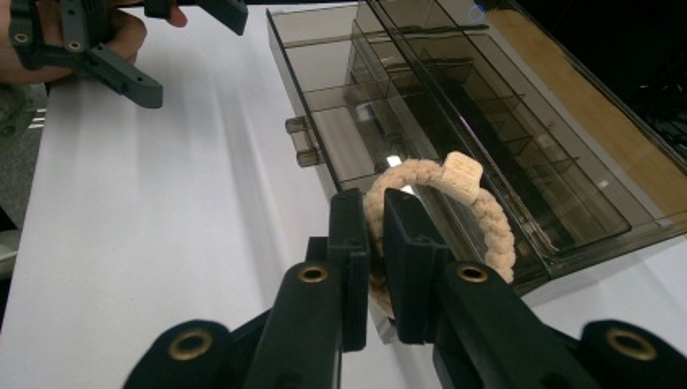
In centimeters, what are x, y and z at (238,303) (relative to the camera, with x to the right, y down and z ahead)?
(-6.7, 7.1, 22.6)

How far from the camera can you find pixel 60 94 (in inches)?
12.10

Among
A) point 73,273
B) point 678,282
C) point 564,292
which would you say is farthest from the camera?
point 678,282

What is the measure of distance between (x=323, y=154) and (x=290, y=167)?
0.385ft

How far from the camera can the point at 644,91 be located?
140.9cm

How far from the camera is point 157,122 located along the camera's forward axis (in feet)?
0.996

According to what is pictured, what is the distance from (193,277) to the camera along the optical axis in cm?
23.2

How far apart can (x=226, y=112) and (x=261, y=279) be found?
16.4 cm

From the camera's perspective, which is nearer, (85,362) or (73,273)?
(85,362)

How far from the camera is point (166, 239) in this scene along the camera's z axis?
0.245 m

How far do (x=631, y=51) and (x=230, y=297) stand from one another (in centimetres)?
160.8

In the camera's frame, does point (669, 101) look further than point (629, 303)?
Yes

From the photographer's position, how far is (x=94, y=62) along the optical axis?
0.668ft

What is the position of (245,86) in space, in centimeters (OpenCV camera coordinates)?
(-9.5, -10.5, 34.3)

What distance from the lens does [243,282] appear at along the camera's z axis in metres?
0.234

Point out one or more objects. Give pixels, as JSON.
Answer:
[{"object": "smoky clear compartment box", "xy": [452, 104]}, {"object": "cream braided bracelet", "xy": [477, 201]}]

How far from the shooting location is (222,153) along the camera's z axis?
294 mm

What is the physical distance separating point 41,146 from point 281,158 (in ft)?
0.612
